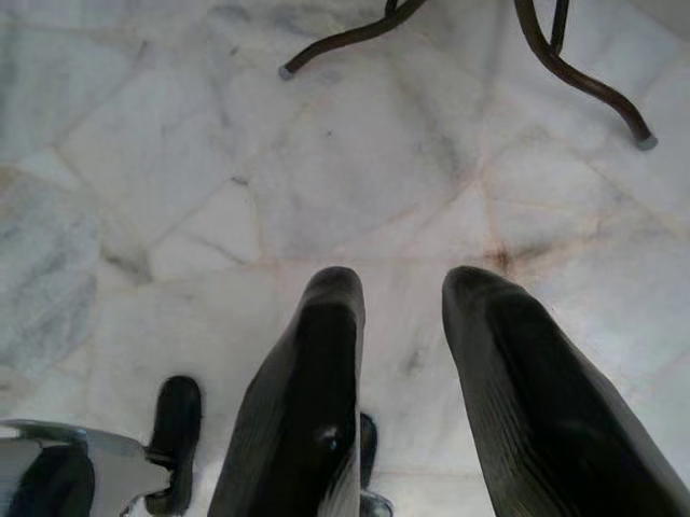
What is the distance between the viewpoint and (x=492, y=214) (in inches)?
27.69

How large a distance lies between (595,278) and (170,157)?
74.9cm

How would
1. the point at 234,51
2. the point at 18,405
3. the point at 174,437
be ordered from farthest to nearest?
the point at 234,51 → the point at 18,405 → the point at 174,437

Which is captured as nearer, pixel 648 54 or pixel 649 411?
pixel 649 411

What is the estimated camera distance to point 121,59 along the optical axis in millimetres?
878

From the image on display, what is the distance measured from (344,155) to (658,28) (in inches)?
24.45

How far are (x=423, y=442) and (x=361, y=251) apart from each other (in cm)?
30.2

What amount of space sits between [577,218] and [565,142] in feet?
0.437

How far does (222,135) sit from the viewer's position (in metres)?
0.797

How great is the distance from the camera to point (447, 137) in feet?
2.447

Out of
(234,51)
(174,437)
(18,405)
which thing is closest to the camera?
(174,437)

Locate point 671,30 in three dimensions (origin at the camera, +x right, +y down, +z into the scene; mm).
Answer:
(588, -413, 788)

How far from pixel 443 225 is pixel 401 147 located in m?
0.158

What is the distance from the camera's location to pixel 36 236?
782 mm

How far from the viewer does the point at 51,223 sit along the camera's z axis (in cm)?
78.7

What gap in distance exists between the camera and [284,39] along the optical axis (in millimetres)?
839

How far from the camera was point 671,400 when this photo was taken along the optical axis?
61.7 cm

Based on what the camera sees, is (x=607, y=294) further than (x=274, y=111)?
No

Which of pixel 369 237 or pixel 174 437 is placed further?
pixel 369 237

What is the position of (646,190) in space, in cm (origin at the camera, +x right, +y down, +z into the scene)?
(47.8, -10.8, 69.1)

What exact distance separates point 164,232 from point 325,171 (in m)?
0.299

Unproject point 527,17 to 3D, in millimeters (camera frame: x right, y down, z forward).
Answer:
(231, -307, 553)

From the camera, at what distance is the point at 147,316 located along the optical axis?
721mm
